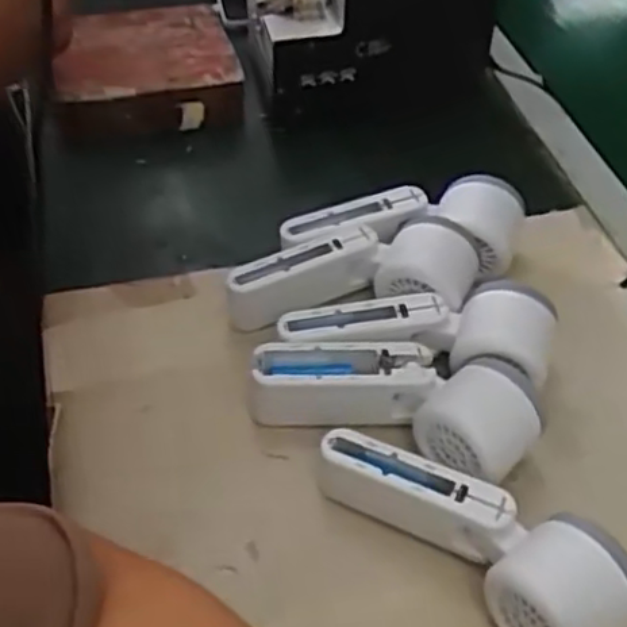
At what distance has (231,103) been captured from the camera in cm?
64.7

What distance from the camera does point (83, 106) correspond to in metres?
0.621

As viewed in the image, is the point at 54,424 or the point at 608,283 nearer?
the point at 54,424

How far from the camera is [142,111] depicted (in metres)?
0.633

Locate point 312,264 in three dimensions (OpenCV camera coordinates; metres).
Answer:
(0.000, -0.031, 0.525)

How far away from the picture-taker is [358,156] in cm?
67.0

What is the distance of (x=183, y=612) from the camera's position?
345 millimetres

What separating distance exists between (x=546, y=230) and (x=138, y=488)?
33.4 centimetres

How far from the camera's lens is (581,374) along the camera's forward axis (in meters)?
0.526

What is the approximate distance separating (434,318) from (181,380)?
15.6cm

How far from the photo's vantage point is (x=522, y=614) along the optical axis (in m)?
0.401

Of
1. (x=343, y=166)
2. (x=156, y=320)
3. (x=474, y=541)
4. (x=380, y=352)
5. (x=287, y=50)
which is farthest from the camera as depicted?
(x=343, y=166)

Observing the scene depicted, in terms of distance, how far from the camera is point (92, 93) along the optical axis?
632mm

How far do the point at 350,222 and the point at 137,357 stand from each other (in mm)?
160

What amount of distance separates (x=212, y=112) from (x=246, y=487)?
31.0 centimetres

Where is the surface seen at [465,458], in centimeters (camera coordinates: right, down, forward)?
(8.1, 7.8, 45.4)

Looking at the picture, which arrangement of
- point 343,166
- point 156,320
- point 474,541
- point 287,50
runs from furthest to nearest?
point 343,166 → point 287,50 → point 156,320 → point 474,541

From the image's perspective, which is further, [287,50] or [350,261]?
[287,50]

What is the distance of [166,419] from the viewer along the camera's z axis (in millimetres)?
498

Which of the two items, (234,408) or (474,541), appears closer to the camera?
(474,541)

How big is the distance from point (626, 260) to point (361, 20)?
25.5 centimetres

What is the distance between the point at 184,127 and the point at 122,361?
0.725ft

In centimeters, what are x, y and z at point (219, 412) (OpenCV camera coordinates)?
(-5.6, 5.9, 50.1)
